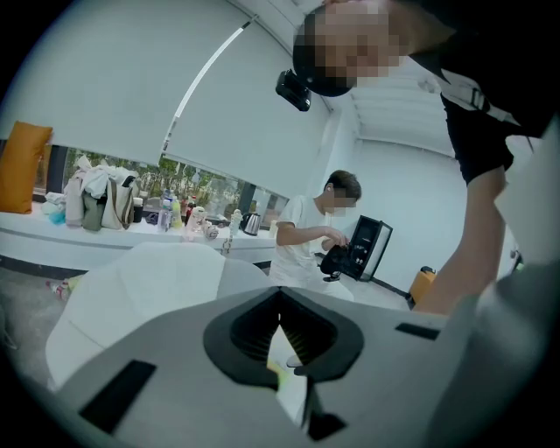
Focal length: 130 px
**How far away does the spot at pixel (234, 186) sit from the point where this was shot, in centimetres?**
136.4 cm

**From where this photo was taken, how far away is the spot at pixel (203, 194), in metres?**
1.166 m

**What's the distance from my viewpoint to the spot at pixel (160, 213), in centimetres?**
67.0 cm

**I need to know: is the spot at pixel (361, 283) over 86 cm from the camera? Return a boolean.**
true

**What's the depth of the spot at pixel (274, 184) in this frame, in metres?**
1.428 m

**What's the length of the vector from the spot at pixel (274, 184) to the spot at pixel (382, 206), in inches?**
83.0 in

